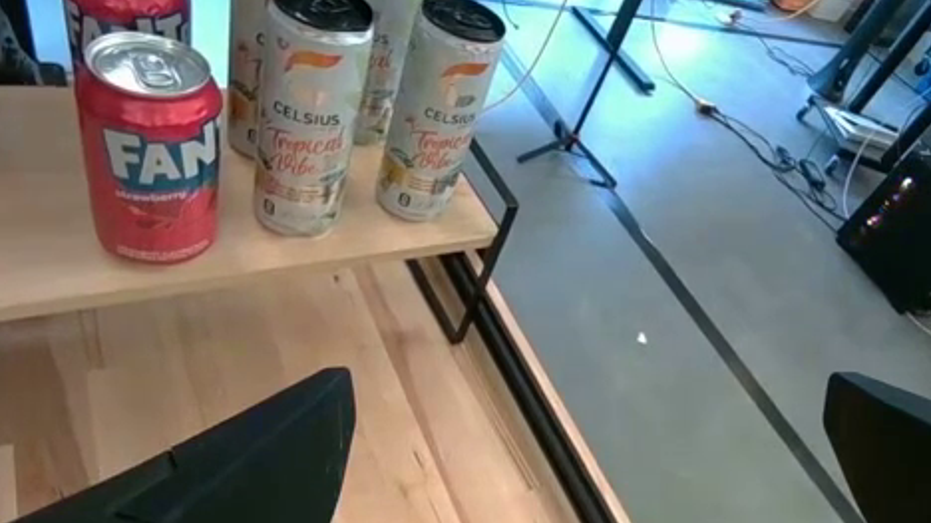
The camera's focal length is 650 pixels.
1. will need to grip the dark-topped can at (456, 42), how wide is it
~53 mm.
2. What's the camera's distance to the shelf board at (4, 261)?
~351 mm.
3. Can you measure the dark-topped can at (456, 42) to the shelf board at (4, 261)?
~281 mm.
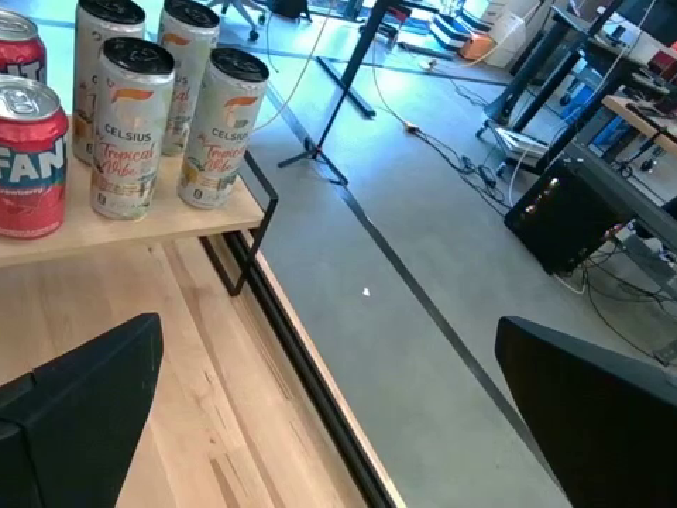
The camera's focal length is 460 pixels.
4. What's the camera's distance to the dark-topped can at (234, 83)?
~388 mm.
